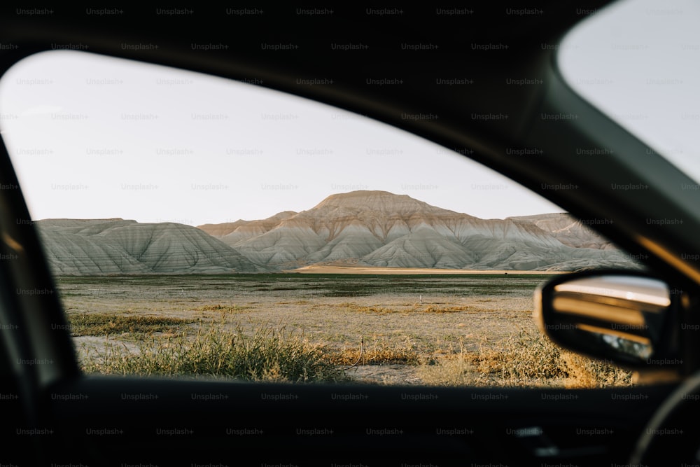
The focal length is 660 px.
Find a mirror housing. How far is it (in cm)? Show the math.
Pixel: (612, 318)
Edges: (535, 298), (678, 335)
Size in pixels = √((678 − 535)² + (335 − 298)²) = 148 px
Real size ≈ 21.0 cm
Distance from the camera = focal length × real size / size in pixels = 660 × 21.0 / 148 = 93.6 cm
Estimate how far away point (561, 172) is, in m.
0.92
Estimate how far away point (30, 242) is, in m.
1.08
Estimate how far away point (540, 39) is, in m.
0.93
